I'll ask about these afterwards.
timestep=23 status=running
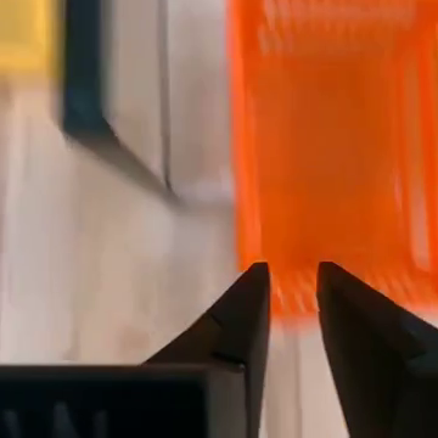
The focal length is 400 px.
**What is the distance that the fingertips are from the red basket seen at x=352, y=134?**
about 0.146 m

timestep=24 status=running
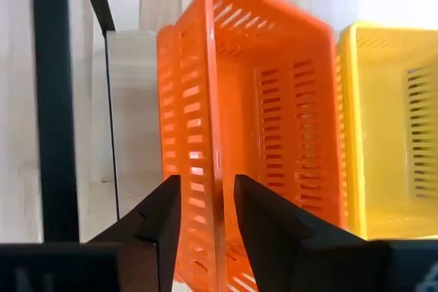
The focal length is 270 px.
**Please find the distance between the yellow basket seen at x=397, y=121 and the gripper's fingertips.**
about 0.242 m

